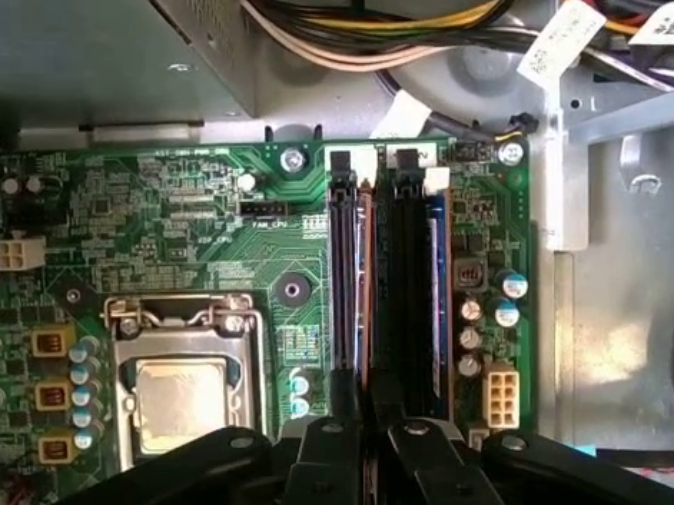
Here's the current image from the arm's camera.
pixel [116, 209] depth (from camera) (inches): 7.4
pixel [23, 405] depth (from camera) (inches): 7.6
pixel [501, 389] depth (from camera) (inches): 7.2
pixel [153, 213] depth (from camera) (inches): 7.4
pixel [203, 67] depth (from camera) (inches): 4.8
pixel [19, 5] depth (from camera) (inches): 3.1
